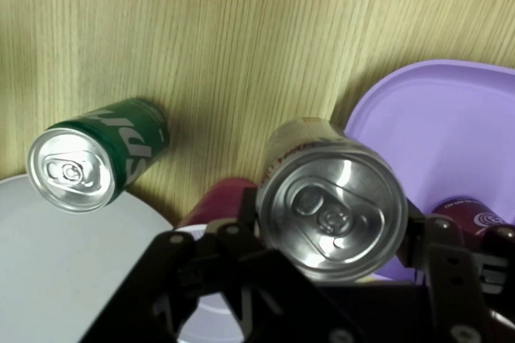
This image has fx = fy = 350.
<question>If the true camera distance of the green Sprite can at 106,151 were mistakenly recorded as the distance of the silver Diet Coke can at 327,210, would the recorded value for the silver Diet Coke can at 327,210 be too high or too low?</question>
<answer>too high</answer>
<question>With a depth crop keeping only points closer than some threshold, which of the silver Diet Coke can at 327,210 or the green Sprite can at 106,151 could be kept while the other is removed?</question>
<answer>the silver Diet Coke can</answer>
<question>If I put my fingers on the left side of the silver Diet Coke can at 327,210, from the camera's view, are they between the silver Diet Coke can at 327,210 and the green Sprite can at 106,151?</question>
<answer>yes</answer>
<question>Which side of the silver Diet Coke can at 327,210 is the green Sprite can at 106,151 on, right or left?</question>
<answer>left</answer>
